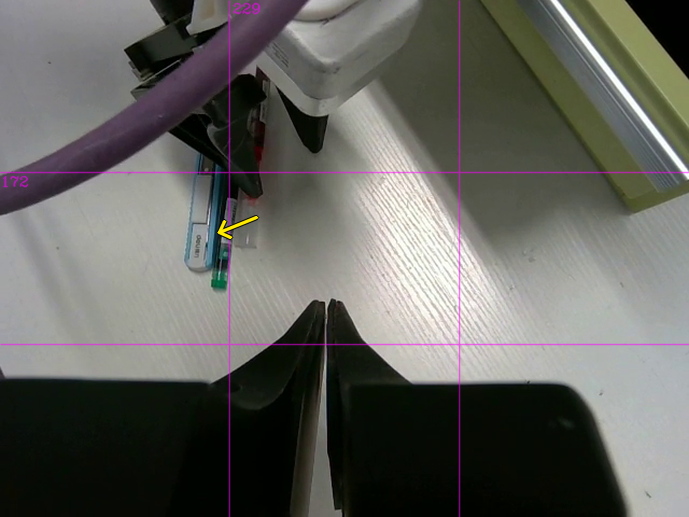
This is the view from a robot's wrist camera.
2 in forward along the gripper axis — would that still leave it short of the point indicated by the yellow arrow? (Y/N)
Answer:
Y
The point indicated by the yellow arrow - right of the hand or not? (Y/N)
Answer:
N
